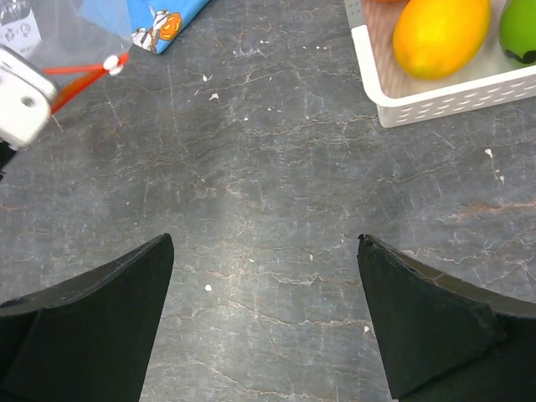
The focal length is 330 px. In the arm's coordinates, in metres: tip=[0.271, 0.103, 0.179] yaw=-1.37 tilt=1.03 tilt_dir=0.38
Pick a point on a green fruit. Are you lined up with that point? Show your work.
Green fruit: at (517, 20)
Spot straight below the gripper: (316, 238)
Gap right in the image ≈ 0.153 m
Gap up in the image ≈ 0.151 m
Image right, in the arm's axes = (cos(yaw), sin(yaw)) = (cos(-1.37), sin(-1.37)) = (0.199, -0.980)
Image up, in the arm's axes = (-sin(yaw), cos(yaw)) = (0.980, 0.199)
Move = gap right × image right + gap up × image up = 0.153 × (0.199, -0.980) + 0.151 × (0.980, 0.199) = (0.178, -0.120) m
Target = tip + move = (0.271, 0.103) + (0.178, -0.120) = (0.449, -0.017) m
Length of the move = √(0.178² + (-0.120)²) = 0.215 m
Lined up (within 0.02 m)? 0.215 ≥ 0.02, so no
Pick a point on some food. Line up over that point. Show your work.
Food: at (440, 33)
Spot straight below the gripper: (316, 238)
Gap right in the image ≈ 0.102 m
Gap up in the image ≈ 0.147 m
Image right, in the arm's axes = (cos(yaw), sin(yaw)) = (cos(-1.37), sin(-1.37)) = (0.199, -0.980)
Image up, in the arm's axes = (-sin(yaw), cos(yaw)) = (0.980, 0.199)
Move = gap right × image right + gap up × image up = 0.102 × (0.199, -0.980) + 0.147 × (0.980, 0.199) = (0.164, -0.071) m
Target = tip + move = (0.271, 0.103) + (0.164, -0.071) = (0.435, 0.032) m
Length of the move = √(0.164² + (-0.071)²) = 0.179 m
Lined up already (within 0.02 m)? 0.179 ≥ 0.02, so no
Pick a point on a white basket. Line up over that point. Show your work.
White basket: at (488, 81)
Spot straight below the gripper: (316, 238)
Gap right in the image ≈ 0.124 m
Gap up in the image ≈ 0.099 m
Image right, in the arm's axes = (cos(yaw), sin(yaw)) = (cos(-1.37), sin(-1.37)) = (0.199, -0.980)
Image up, in the arm's axes = (-sin(yaw), cos(yaw)) = (0.980, 0.199)
Move = gap right × image right + gap up × image up = 0.124 × (0.199, -0.980) + 0.099 × (0.980, 0.199) = (0.122, -0.102) m
Target = tip + move = (0.271, 0.103) + (0.122, -0.102) = (0.393, 0.001) m
Length of the move = √(0.122² + (-0.102)²) = 0.159 m
Lined up already (within 0.02 m)? 0.159 ≥ 0.02, so no
